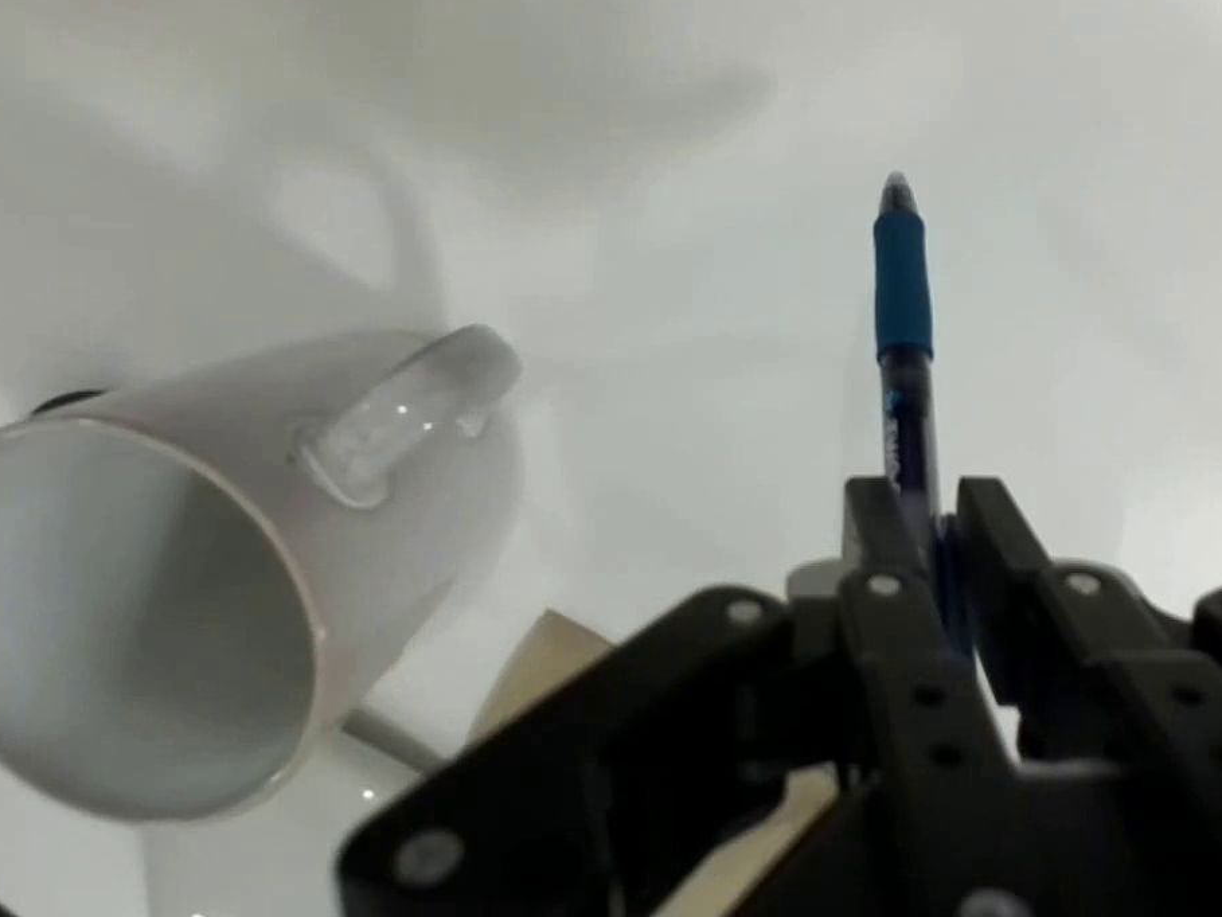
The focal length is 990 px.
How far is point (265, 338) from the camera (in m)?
0.303
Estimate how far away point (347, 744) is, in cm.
32.5
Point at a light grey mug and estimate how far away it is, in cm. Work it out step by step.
Location: (334, 529)
Edge pixels: (182, 374), (288, 779)
Size in pixels = sqrt((288 - 182)^2 + (779 - 374)^2) = 419 px
True size: about 8.7 cm
Depth = focal length * true size / size in pixels = 990 * 8.7 / 419 = 20.6 cm
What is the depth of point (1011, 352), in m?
0.288
